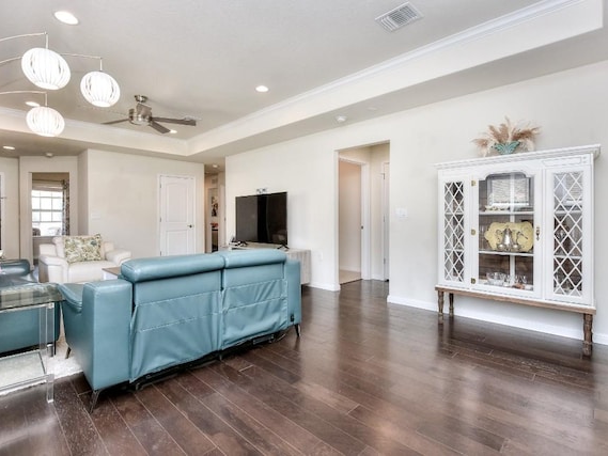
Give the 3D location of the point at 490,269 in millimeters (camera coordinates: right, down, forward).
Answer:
(1898, 423, 3389)

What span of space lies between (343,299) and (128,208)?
4897 millimetres

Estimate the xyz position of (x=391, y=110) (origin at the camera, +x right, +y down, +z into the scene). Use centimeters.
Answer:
(110, -148, 421)

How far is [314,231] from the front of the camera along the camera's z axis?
215 inches

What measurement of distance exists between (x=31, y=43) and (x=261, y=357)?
360 cm

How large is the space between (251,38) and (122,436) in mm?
3181

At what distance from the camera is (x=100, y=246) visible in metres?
5.49

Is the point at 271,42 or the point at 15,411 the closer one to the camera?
the point at 15,411

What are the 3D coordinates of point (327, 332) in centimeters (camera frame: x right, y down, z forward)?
(23, 104, 333)

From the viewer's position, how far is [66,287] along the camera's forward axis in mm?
2609

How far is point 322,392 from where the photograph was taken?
86.6 inches

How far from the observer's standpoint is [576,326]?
312 cm

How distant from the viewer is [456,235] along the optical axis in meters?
3.58

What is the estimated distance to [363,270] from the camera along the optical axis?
250 inches

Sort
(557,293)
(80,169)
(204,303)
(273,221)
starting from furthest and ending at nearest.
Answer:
1. (80,169)
2. (273,221)
3. (557,293)
4. (204,303)

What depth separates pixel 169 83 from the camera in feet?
13.4

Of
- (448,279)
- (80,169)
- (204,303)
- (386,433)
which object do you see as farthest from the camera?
(80,169)

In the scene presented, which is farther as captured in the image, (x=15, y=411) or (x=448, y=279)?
(x=448, y=279)

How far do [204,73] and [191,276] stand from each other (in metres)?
2.57

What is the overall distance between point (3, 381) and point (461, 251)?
3.99 m

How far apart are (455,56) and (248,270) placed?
271 cm

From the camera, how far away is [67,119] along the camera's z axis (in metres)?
5.49

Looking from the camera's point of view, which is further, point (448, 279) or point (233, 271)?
point (448, 279)
